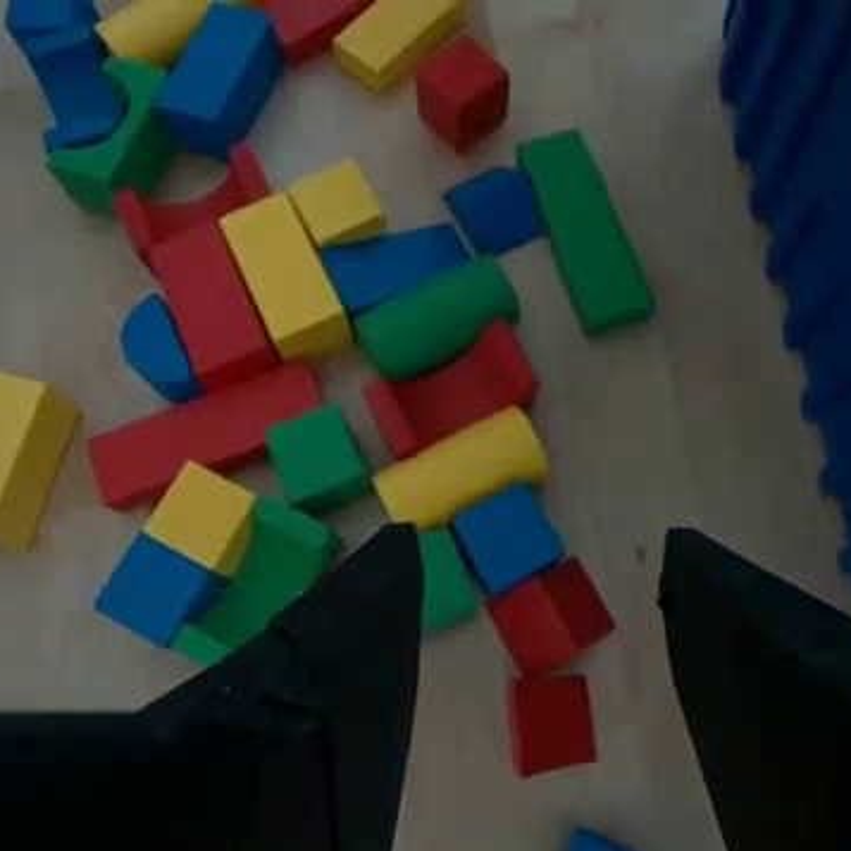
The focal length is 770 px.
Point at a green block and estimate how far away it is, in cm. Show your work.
Position in the image: (611, 299)
Edges: (552, 244), (616, 219)
Size in the image = √((616 - 552)² + (244 - 219)²) = 69 px
True size ≈ 2.9 cm
Depth = focal length × true size / size in the image = 770 × 2.9 / 69 = 32.4 cm
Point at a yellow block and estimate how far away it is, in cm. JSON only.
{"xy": [13, 425], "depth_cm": 28.1}
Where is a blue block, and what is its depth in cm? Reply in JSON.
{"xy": [225, 75], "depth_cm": 32.9}
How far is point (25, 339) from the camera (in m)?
0.323
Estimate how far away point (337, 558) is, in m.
0.284
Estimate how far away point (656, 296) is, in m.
0.328
